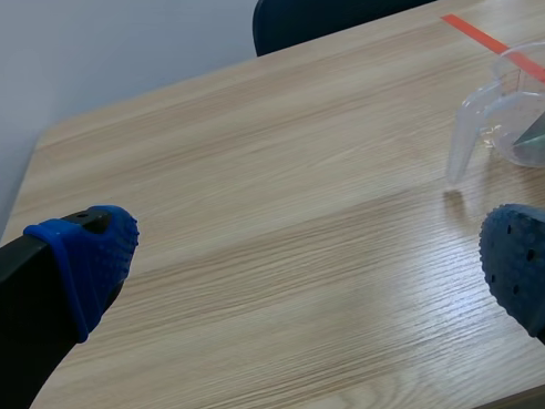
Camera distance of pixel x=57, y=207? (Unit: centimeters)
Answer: 53.3
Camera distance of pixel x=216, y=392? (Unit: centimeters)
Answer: 31.6
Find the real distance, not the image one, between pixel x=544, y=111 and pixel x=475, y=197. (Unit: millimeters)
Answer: 89
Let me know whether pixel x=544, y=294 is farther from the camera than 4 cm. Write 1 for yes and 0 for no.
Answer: 1
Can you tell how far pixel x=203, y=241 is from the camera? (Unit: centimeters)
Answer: 43.3
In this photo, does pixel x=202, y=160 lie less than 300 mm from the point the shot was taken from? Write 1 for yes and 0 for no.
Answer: 0
